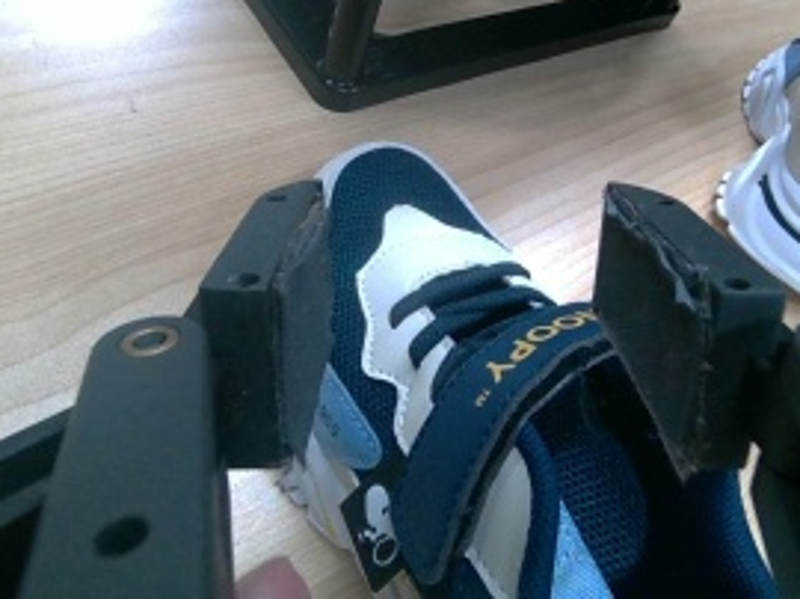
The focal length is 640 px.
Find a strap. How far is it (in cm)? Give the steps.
Location: (552, 345)
Edges: (397, 540), (574, 307)
Size in pixels = sqrt((574 - 397)**2 + (540 - 307)**2) = 293 px
True size ~ 6.3 cm
Distance from the camera = focal length * true size / size in pixels = 640 * 6.3 / 293 = 13.8 cm
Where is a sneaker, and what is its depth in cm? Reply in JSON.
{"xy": [481, 475], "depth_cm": 12.3}
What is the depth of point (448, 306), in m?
0.17
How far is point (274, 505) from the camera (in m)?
0.19
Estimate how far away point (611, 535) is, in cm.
15.3
